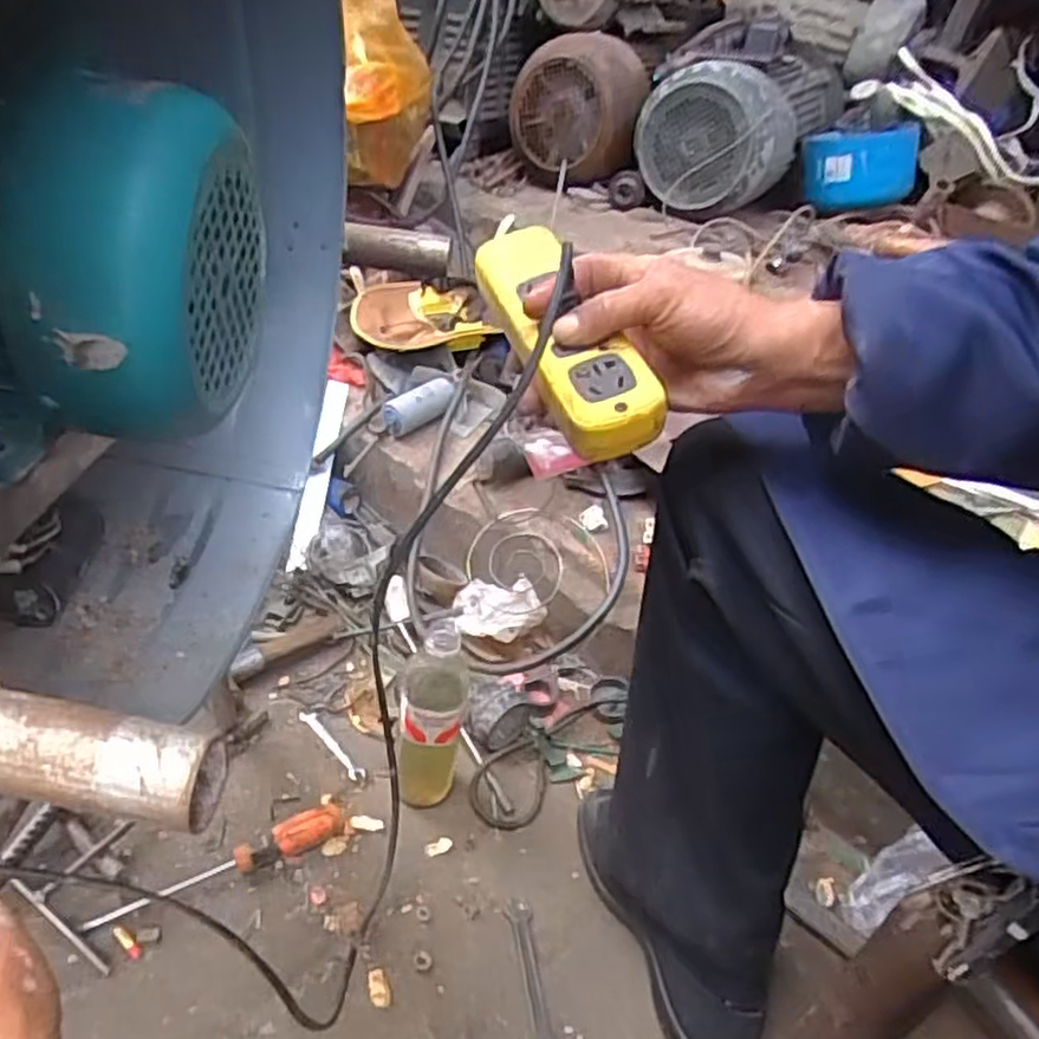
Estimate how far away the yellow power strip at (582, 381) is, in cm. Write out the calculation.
Opposite edges: (487, 240), (637, 452)
Physical size across the line of sight ≈ 15.8 cm
Size in pixels = sqrt((637 - 487)^2 + (452 - 240)^2) = 260 px
Focal length ≈ 820 px
Distance from the camera = focal length * physical size / size in pixels = 820 * 15.8 / 260 = 49.8 cm
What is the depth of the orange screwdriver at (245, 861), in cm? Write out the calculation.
Opposite edges: (84, 935), (341, 806)
Physical size across the line of sight ≈ 27.1 cm
Size in pixels = sqrt((341 - 84)^2 + (935 - 806)^2) = 288 px
Distance from the camera = focal length * physical size / size in pixels = 820 * 27.1 / 288 = 77.2 cm
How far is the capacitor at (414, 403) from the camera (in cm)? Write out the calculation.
Opposite edges: (380, 426), (457, 389)
Physical size across the line of sight ≈ 11.9 cm
Size in pixels = sqrt((457 - 380)^2 + (426 - 389)^2) = 85 px
Distance from the camera = focal length * physical size / size in pixels = 820 * 11.9 / 85 = 114.8 cm
